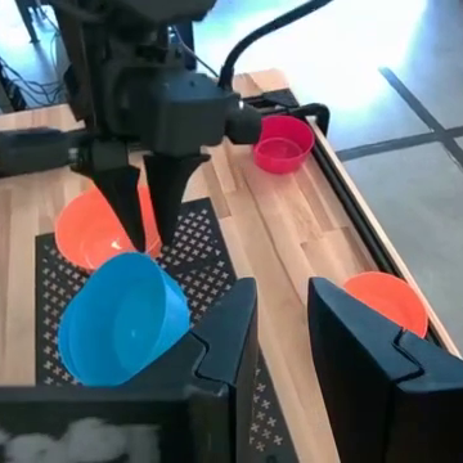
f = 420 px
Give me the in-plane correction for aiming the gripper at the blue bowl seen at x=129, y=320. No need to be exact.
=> Left 133 millimeters; down 176 millimeters
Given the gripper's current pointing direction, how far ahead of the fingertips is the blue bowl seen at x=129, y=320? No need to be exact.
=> 264 millimeters
